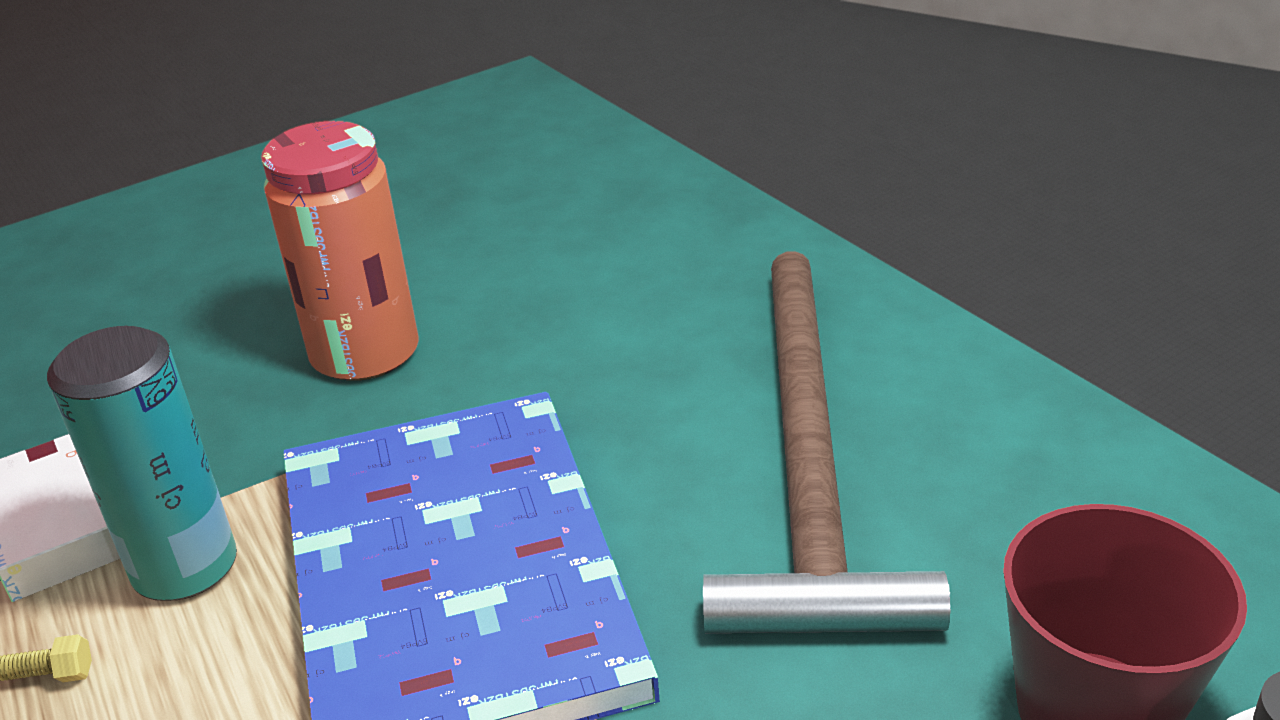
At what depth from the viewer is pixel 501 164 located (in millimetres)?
997

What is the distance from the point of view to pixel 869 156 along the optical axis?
2771 millimetres

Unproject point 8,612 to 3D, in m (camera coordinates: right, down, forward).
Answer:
(-0.312, 0.125, 0.645)

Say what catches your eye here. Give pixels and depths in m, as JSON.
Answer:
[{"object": "jar", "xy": [340, 249], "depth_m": 0.724}, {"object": "hammer", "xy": [816, 511], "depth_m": 0.632}]

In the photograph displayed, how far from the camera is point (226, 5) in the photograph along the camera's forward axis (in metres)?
3.731

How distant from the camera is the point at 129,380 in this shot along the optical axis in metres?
0.570

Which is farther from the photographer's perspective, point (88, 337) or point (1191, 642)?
point (88, 337)

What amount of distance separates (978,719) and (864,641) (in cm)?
6.2

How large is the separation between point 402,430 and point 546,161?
34.5 cm

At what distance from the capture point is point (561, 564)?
2.048 feet

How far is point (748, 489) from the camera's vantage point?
2.248 ft

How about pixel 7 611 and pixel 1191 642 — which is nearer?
pixel 1191 642

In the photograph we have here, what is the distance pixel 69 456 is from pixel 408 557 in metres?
0.212

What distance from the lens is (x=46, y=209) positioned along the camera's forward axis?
2.803 m

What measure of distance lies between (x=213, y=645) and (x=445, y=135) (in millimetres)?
529

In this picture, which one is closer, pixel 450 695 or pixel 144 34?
pixel 450 695

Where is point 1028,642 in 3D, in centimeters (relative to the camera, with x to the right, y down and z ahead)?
(15.1, 11.0, 50.8)

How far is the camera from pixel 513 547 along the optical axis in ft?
2.085
